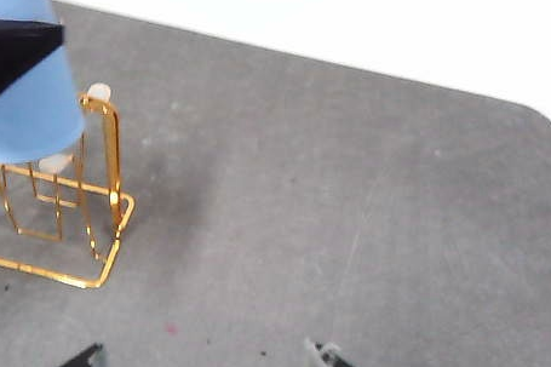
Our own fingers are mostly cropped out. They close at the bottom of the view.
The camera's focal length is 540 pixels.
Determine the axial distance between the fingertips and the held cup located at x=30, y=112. About 219 mm, forward only.
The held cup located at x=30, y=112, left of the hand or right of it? Should be left.
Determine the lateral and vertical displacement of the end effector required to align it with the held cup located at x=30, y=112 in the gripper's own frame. The gripper should go 110 mm to the left and 32 mm up.
